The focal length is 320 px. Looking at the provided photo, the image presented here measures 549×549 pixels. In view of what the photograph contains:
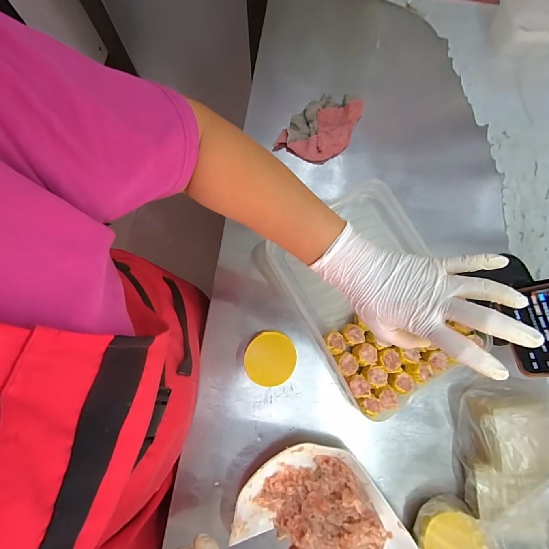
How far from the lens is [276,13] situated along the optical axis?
618 millimetres

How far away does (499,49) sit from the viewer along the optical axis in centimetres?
58.4

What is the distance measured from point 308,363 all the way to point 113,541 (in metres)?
0.320

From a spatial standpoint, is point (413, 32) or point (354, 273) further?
point (413, 32)

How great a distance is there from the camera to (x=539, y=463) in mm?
406

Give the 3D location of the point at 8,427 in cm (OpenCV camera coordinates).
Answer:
(-12.0, 6.9, 14.5)

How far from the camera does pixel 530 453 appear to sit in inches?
15.76

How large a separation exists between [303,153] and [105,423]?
18.92 inches

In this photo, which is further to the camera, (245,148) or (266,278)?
(266,278)

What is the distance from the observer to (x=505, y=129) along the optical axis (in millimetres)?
574

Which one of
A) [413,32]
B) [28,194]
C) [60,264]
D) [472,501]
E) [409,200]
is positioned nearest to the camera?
[28,194]

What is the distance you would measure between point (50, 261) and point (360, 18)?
75.0 centimetres

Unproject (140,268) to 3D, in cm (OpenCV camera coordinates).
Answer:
(-18.3, -0.9, 43.5)

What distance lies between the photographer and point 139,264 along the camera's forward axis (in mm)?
443

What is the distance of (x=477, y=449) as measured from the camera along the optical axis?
0.427 meters

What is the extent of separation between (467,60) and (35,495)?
0.846 meters

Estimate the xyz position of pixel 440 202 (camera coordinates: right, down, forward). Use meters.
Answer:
(0.280, -0.122, 0.533)

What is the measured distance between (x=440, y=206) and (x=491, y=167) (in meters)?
0.131

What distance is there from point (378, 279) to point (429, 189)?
0.340m

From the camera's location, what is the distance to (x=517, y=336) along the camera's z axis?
0.248 m

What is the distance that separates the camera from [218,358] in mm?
489

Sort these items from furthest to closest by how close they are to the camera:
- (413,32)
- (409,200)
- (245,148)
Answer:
(413,32), (409,200), (245,148)

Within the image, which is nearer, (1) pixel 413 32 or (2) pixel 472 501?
(2) pixel 472 501
